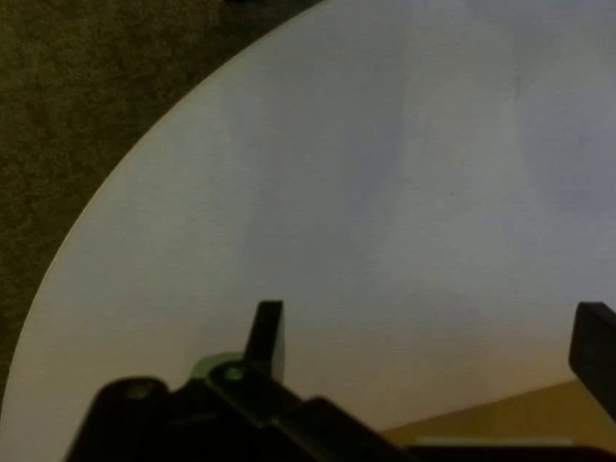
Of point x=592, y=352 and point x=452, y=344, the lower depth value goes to point x=592, y=352.
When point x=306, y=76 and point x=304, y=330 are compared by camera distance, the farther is point x=304, y=330.
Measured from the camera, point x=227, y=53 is 122 cm away.
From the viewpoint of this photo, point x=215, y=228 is 52 cm away.
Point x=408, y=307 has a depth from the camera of 52 cm.
